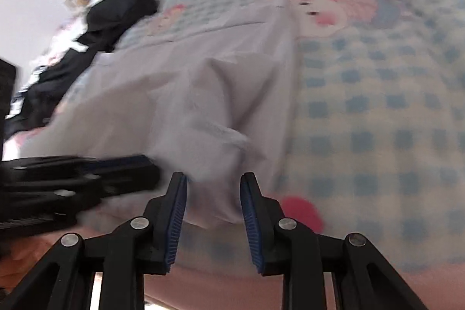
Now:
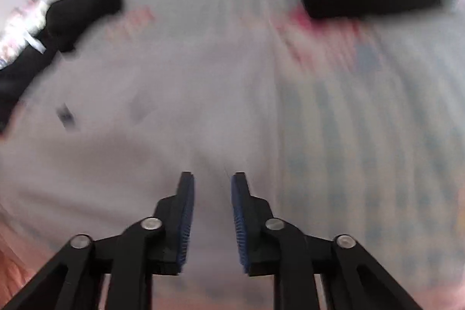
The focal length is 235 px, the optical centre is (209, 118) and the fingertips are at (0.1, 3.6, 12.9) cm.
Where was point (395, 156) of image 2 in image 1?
[428, 103]
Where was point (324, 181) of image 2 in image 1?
[348, 141]
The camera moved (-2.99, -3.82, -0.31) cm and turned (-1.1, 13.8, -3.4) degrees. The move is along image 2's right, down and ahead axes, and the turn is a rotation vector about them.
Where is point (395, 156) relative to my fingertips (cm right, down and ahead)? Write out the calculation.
Same point in image 1: (428, 103)
Lens distortion: too large to triangulate
Estimated depth: about 13.7 cm
Right of the camera: about 14.3 cm
Down from the camera: about 2.9 cm
Offset = (right, down, depth) - fingertips = (14.3, 2.9, 13.7) - (0.1, 3.6, 12.9) = (14.2, -0.7, 0.8) cm
Is that point where the fingertips would close? no
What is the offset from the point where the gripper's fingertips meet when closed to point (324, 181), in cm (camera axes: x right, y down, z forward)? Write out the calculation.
Same point in image 1: (348, 141)
Lens distortion: too large to triangulate
Estimated depth: about 15.0 cm
Right of the camera: about 8.3 cm
Down from the camera: about 4.5 cm
Offset = (right, down, depth) - fingertips = (8.3, 4.5, 15.0) - (0.1, 3.6, 12.9) = (8.2, 0.9, 2.1) cm
Is that point where the fingertips would close? no
